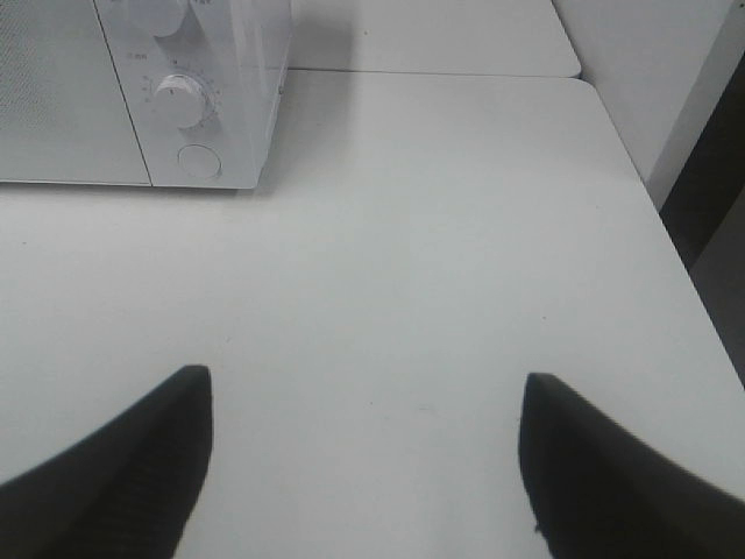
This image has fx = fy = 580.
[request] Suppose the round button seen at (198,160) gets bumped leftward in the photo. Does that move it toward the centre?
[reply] no
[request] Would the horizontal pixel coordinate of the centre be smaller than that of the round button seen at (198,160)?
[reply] no
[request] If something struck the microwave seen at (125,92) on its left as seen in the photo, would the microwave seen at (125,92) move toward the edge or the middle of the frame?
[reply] the middle
